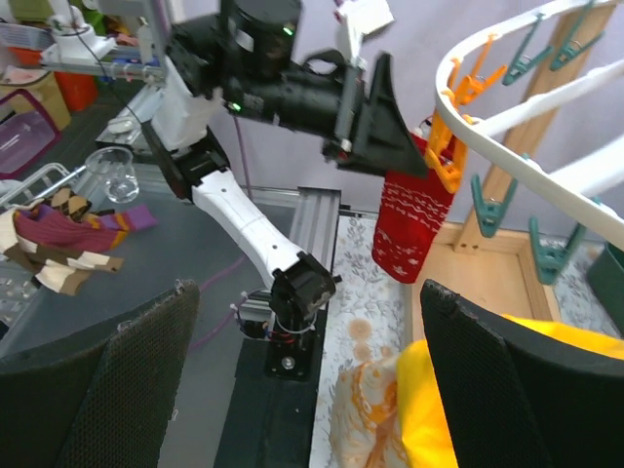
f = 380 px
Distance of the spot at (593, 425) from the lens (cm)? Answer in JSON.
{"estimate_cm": 5.8}
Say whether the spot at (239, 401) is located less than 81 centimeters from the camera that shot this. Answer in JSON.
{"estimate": true}
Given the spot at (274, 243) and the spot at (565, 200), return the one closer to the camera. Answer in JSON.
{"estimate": "spot at (565, 200)"}
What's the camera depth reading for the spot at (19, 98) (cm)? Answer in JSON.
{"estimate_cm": 208.4}
